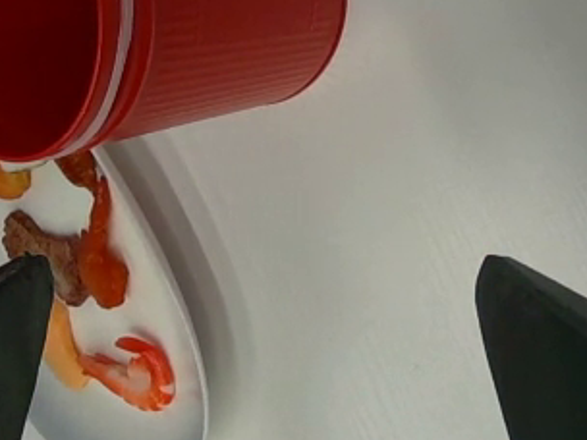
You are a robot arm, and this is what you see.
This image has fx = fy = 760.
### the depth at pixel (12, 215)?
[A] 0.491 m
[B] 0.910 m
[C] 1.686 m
[A]

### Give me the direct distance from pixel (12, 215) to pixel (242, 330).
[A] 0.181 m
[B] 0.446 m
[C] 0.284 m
[A]

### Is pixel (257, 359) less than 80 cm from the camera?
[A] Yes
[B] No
[A]

